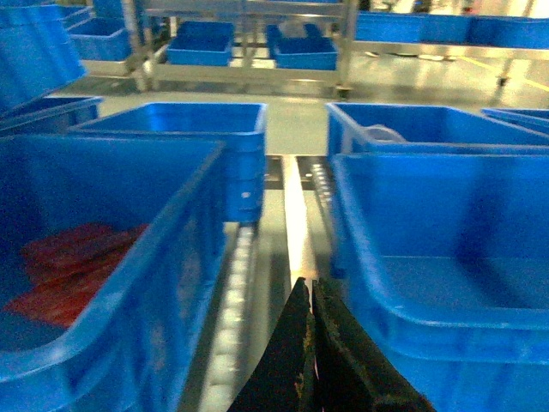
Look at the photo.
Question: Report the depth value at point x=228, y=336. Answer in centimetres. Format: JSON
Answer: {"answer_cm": 38.8}

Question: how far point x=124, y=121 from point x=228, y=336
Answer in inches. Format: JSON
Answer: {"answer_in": 23.3}

